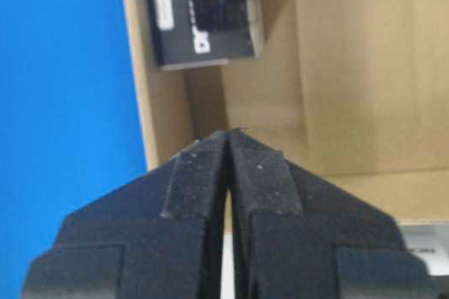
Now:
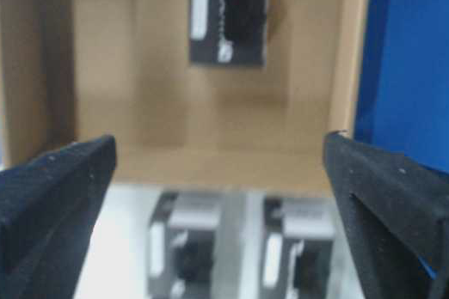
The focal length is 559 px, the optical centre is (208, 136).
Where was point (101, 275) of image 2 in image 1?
out of view
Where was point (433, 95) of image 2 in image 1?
out of view
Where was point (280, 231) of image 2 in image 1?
out of view
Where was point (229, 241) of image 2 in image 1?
hidden
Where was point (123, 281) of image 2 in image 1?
out of view
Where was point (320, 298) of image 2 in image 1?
out of view
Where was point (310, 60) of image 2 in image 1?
out of view
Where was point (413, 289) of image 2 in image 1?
on the gripper
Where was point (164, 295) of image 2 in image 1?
out of view
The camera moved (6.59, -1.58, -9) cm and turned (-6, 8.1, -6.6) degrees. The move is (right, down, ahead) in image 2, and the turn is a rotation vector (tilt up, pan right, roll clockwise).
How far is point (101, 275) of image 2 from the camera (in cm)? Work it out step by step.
Match in image 1: out of view, so can't triangulate
Depth by eye ≈ 45.6 cm
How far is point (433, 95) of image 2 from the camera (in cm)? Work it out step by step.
Match in image 1: out of view, so can't triangulate
Depth by eye ≈ 38.9 cm
